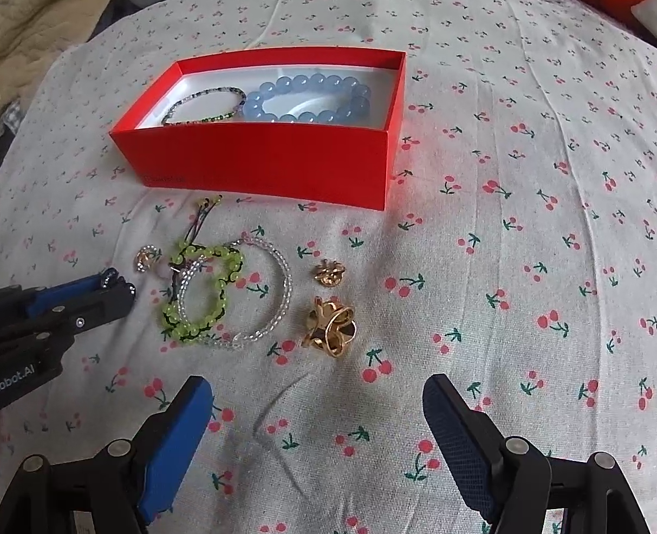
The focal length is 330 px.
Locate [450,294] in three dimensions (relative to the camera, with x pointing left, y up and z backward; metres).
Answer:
(-0.058, -0.013, -0.150)

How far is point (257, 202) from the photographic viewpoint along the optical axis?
19.3cm

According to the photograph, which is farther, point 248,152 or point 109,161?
point 109,161

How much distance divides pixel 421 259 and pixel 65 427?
0.220 metres

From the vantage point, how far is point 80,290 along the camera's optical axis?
15.7cm

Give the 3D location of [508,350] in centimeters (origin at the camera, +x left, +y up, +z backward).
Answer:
(-8.4, -3.7, -13.6)

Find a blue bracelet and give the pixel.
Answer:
(311, 97)

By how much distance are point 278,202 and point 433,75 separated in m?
0.172

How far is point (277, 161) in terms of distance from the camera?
17.0 cm

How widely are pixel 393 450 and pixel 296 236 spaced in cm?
11.7

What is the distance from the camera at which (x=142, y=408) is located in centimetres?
13.6

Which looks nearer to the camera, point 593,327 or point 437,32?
point 593,327

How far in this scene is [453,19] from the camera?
0.285 metres

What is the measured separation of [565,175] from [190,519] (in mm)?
292

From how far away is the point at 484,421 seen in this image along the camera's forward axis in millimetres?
79

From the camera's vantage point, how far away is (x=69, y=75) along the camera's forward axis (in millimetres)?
423

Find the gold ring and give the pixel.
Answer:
(330, 326)

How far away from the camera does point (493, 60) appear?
26.0cm

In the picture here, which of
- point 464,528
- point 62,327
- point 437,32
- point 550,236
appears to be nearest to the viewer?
point 464,528
